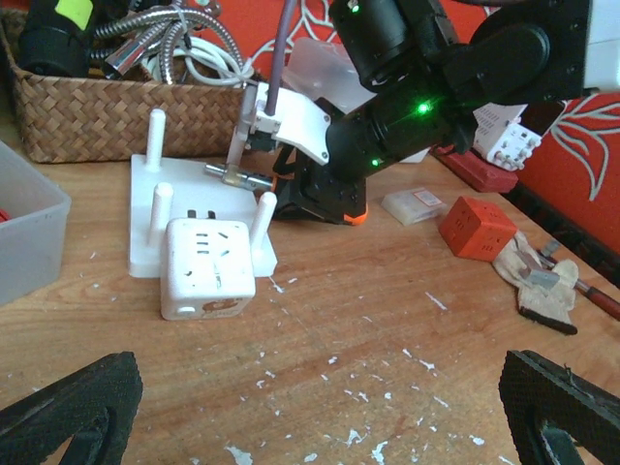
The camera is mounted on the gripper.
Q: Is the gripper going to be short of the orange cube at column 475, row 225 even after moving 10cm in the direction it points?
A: Yep.
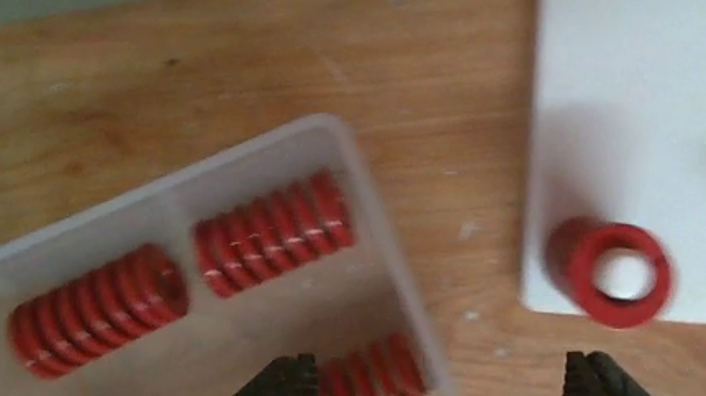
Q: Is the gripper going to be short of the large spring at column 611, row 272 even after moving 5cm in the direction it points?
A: Yep.
